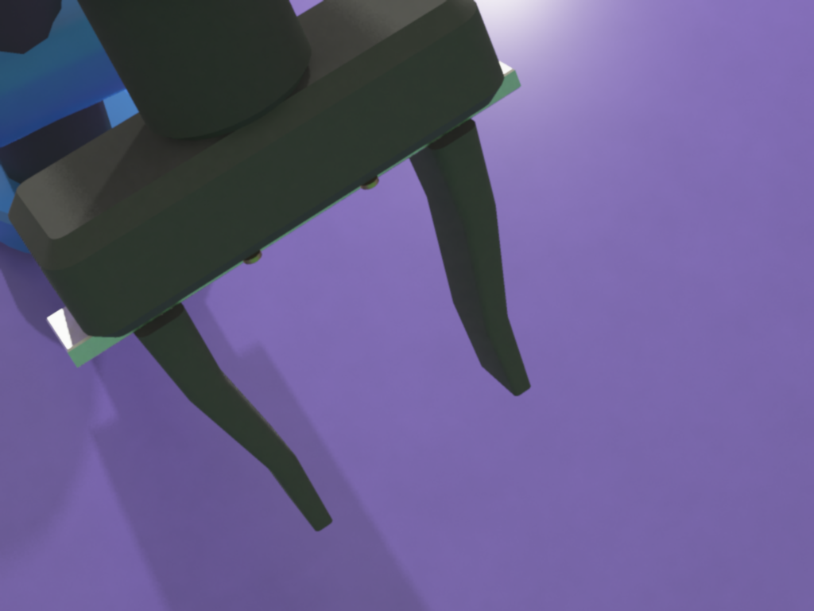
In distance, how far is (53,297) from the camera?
922 millimetres

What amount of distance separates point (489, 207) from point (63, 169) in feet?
0.357

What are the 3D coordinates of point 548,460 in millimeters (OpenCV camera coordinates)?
(75, 82, 851)

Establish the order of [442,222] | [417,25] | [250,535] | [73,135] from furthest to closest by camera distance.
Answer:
[73,135]
[250,535]
[442,222]
[417,25]

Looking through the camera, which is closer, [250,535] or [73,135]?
[250,535]

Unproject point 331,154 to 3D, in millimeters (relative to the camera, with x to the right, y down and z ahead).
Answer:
(-18, -35, 378)

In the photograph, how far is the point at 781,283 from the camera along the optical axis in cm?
90.4

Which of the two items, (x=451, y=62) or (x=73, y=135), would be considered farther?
(x=73, y=135)

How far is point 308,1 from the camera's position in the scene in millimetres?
1038

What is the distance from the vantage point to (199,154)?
1.207 ft

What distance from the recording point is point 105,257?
362 mm

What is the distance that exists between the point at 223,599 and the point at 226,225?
477 millimetres

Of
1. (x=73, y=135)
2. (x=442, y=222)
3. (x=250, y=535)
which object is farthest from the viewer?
(x=73, y=135)

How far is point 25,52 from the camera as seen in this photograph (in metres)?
0.828

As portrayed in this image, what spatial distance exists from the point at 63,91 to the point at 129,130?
47.6cm

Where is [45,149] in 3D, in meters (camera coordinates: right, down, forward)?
(-0.200, -0.086, 0.890)

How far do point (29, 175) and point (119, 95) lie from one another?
81 mm

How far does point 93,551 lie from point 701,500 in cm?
31.6

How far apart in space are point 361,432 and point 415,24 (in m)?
0.505

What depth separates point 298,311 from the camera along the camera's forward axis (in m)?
0.909

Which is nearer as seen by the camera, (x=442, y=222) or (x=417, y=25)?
(x=417, y=25)

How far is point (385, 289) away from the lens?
0.914 metres

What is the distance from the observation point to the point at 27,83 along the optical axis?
2.734 ft
